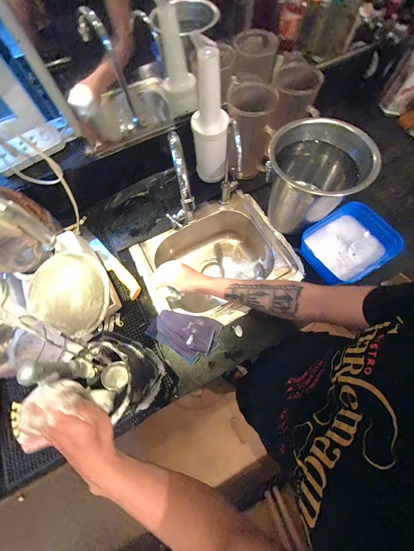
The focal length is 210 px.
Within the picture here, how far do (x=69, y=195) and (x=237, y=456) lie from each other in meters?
1.503

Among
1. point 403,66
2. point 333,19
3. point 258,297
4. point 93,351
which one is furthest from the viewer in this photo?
point 333,19

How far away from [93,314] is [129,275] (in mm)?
272

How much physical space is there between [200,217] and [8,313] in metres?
0.517

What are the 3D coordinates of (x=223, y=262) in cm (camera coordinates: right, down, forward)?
(5.9, -4.5, 75.2)

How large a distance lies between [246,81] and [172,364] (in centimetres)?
73.6

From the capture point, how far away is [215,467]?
1.190 metres

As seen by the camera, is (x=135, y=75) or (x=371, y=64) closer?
(x=371, y=64)

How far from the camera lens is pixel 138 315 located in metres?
0.553

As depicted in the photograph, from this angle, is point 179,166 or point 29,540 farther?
point 29,540

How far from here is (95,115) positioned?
872mm

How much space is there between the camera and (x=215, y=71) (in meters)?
0.443

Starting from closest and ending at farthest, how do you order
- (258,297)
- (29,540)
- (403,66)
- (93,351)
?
(93,351), (258,297), (403,66), (29,540)

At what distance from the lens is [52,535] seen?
1325mm

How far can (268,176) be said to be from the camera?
52.3cm

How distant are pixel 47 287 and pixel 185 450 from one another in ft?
4.329

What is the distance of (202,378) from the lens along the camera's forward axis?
498mm

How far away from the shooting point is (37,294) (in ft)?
0.935

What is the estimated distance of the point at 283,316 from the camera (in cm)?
44.8

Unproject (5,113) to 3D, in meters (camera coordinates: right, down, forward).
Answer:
(-0.540, -0.437, 0.577)

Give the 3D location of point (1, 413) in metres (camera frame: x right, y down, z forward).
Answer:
(-0.449, 0.302, 0.470)

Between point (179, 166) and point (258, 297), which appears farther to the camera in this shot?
point (258, 297)

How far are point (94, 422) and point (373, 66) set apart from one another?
120.2 cm
